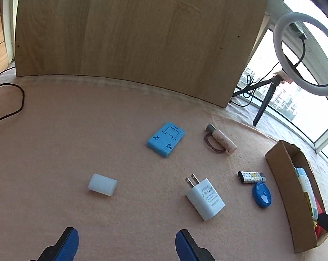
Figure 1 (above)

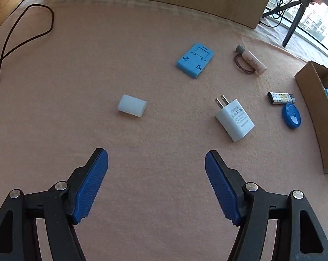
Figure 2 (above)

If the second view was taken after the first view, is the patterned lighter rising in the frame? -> Yes.
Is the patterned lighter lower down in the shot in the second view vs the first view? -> No.
